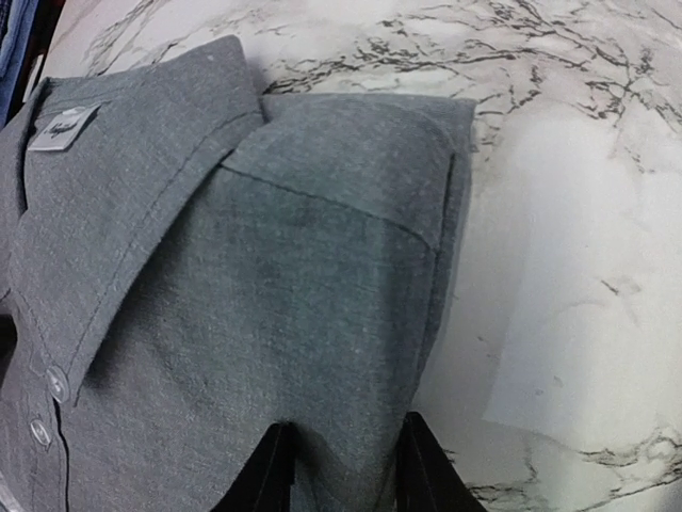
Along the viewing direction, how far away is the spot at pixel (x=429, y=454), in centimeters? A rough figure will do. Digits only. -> 7
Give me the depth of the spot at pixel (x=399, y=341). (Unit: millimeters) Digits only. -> 84
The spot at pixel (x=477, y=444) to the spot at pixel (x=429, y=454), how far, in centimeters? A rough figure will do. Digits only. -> 3
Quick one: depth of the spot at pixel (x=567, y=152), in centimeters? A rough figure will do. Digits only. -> 8
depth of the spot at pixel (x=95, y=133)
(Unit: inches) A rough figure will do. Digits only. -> 4
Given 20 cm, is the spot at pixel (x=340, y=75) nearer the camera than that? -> yes
